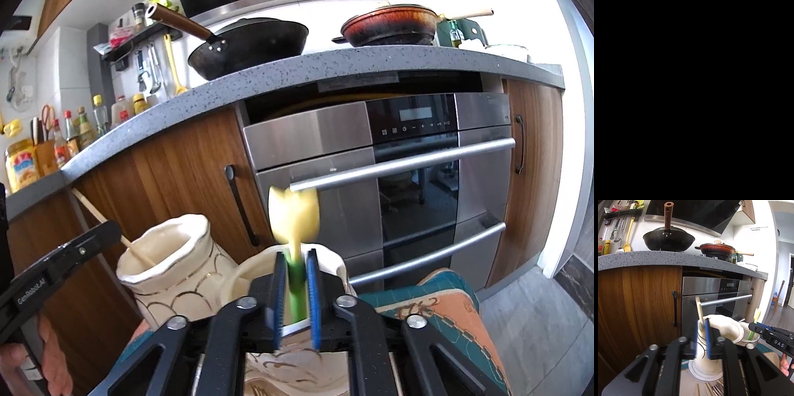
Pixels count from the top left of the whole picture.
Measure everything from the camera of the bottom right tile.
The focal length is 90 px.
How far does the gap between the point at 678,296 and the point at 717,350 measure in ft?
0.980

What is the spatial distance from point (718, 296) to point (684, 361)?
35.1 cm

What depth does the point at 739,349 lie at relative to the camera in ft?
0.206

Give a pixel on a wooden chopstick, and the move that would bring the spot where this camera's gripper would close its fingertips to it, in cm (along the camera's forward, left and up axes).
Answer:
(699,311), offset (0.6, 0.1, 1.6)

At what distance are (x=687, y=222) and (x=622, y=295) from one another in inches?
34.22

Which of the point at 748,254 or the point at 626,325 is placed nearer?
the point at 626,325

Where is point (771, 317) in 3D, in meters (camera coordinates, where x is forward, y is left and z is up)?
(1.530, -1.657, -0.434)

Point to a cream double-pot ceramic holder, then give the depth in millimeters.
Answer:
(726,325), 159 millimeters

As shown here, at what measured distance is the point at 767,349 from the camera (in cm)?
23.2

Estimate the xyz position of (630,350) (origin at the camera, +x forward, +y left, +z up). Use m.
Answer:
(0.285, 0.294, -0.228)

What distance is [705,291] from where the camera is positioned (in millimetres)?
410

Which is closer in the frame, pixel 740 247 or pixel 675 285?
pixel 675 285

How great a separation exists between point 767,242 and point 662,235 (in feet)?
3.693

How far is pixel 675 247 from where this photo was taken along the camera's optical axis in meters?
0.487

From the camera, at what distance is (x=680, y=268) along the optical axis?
31.8 centimetres

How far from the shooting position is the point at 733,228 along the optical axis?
1.056m

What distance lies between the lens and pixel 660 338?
356 millimetres

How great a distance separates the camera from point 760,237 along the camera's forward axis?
2.476 feet

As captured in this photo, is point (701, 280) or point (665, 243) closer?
point (701, 280)
